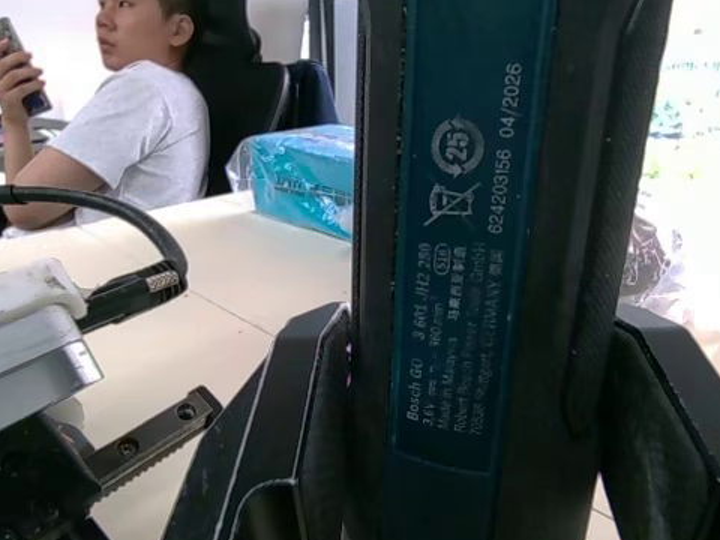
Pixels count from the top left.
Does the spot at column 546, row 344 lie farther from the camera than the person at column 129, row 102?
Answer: no
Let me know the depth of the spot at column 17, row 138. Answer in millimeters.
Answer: 914 mm
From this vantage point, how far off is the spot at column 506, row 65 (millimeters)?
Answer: 61 mm
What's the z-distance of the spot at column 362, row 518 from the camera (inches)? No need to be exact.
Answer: 3 in
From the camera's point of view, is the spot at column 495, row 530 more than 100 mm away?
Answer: no
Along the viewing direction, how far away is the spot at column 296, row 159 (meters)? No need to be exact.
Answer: 0.65 m
